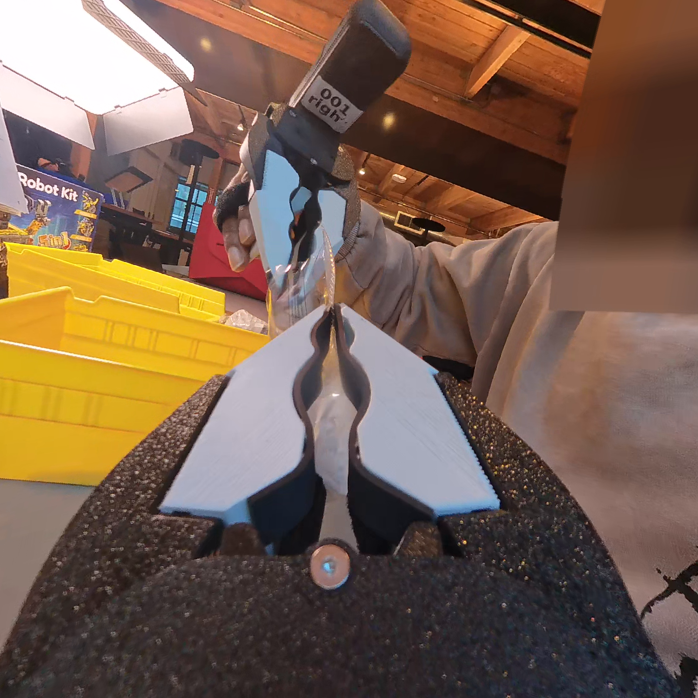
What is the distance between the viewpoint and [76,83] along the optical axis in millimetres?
573

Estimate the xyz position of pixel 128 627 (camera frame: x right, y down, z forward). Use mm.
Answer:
(-29, 36, 45)

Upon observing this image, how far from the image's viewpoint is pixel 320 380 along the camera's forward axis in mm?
107

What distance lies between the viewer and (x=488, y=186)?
13.096 ft

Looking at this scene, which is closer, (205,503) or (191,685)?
(191,685)

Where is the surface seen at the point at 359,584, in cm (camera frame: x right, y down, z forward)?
(0.1, 3.4, 5.1)

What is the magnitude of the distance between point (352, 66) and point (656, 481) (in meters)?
0.318

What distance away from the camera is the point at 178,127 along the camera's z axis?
59.3 cm

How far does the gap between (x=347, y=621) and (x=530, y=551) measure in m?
0.033

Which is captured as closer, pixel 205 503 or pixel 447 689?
pixel 447 689

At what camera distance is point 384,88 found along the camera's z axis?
23.6 cm

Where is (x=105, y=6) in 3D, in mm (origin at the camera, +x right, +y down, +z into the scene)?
(-311, -438, 431)

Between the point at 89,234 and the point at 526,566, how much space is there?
2.872 feet

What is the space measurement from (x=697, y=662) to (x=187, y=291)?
2.660 ft

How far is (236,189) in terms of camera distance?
0.245m

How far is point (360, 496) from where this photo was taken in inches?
2.94

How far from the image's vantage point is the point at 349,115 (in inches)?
10.27

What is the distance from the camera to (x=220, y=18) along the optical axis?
3.257m

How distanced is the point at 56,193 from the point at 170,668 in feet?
2.641

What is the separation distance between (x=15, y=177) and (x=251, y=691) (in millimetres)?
464
